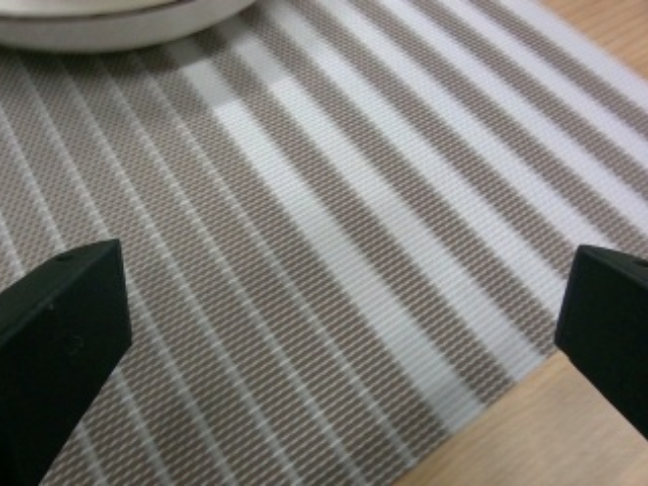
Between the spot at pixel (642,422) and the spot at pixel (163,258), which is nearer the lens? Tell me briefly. The closer one is the spot at pixel (642,422).
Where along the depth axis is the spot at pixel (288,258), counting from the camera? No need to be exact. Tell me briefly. The depth is 13 cm.
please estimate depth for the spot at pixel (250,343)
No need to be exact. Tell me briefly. The depth is 12 cm.
